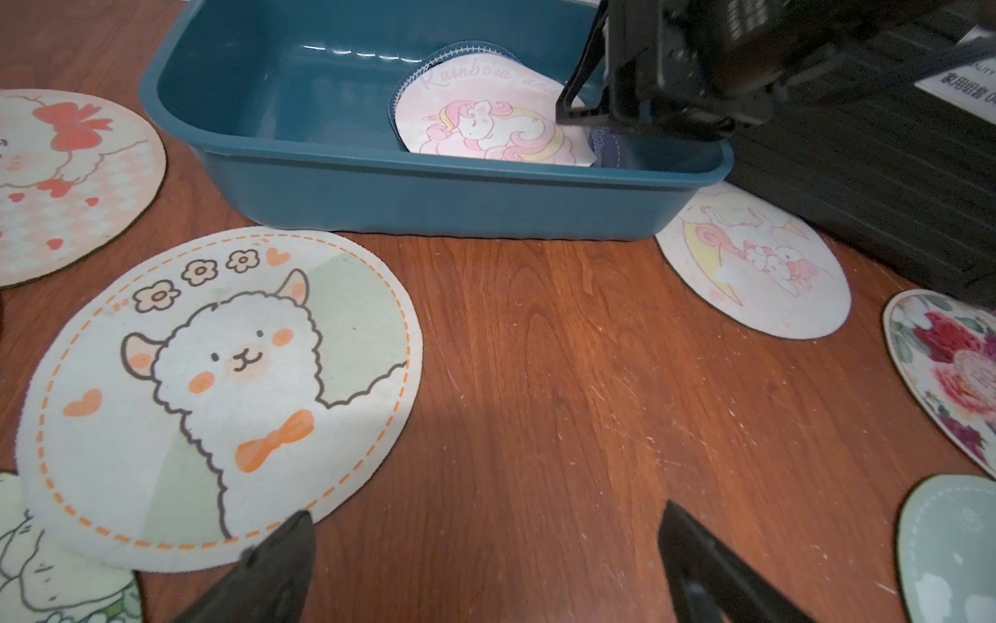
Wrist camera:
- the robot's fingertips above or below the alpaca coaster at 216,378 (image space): Below
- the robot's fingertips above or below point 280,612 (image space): Above
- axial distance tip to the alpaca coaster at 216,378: 0.082 meters
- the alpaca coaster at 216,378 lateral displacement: Left: 0.138 meters
